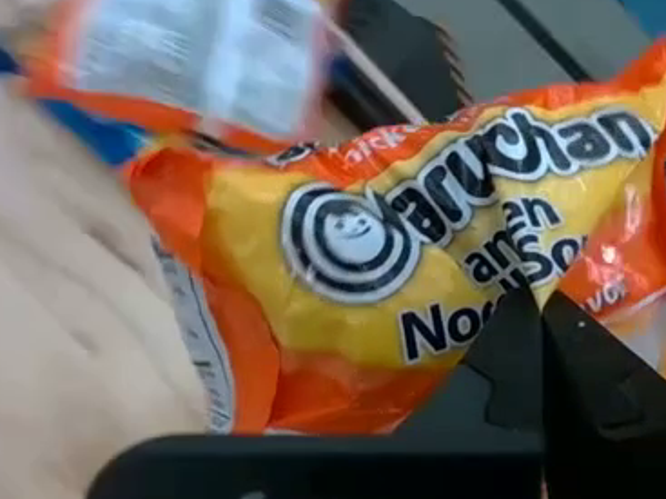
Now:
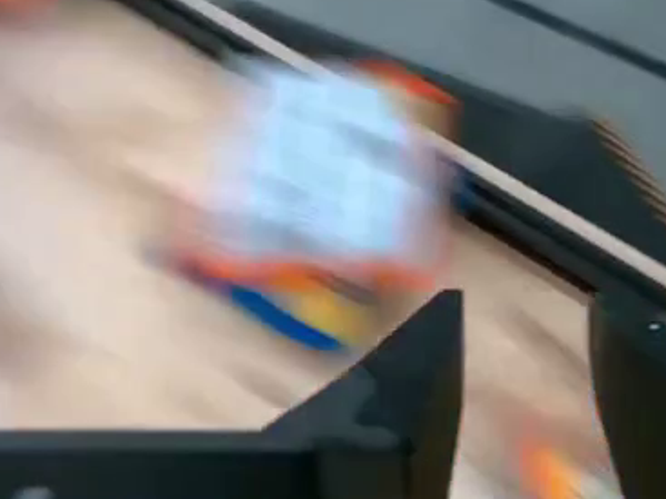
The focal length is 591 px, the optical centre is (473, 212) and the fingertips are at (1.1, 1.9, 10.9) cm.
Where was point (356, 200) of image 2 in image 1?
[234, 48]
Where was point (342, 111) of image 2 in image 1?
out of view
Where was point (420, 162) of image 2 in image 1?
[304, 27]
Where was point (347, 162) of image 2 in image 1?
[230, 4]
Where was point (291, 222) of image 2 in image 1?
[157, 52]
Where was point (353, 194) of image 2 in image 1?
[229, 38]
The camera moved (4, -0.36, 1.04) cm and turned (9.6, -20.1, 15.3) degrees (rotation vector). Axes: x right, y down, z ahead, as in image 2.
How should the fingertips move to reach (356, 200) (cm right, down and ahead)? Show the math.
Same point in image 1: (234, 48)
Lens distortion: small
Corrected for the turn = (234, 48) rotated by (-9.6, 20.1, -15.3) degrees = (436, 195)
Parallax in x = 436 − 356 = 80 px
Pixels from centre = 436 − 473 = -37 px
Depth = (focal length × move right − pixels from centre × move ahead) ÷ parallax = (591 × 4 − (-37) × 1.04) ÷ 80 = (2364 − (-38.48)) ÷ 80 = 2402.48 ÷ 80 = 30.0 cm
Right of the camera = (x − centre x) × depth ÷ focal length = (356 − 473) × 30.0 ÷ 591 = -5.9 cm
Down from the camera = (y − centre y) × depth ÷ focal length = (200 − 212) × 30.0 ÷ 591 = -0.6 cm
From the fingertips = (right, down, depth) − fingertips = (-5.9, -0.6, 30.0) − (1.1, 1.9, 10.9) = (-7.0, -2.5, 19.1) cm
Would closing now pinch that exact spot? no
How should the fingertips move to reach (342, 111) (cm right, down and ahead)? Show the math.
Same point in image 1: out of view, so can't triangulate
Depth ≈ 34.5 cm
Right of the camera = (x − centre x) × depth ÷ focal length = (342 − 473) × 34.5 ÷ 591 = -7.6 cm
Down from the camera = (y − centre y) × depth ÷ focal length = (111 − 212) × 34.5 ÷ 591 = -5.9 cm
From the fingertips = (right, down, depth) − fingertips = (-7.6, -5.9, 34.5) − (1.1, 1.9, 10.9) = (-8.7, -7.8, 23.6) cm
Would closing now pinch that exact spot? no
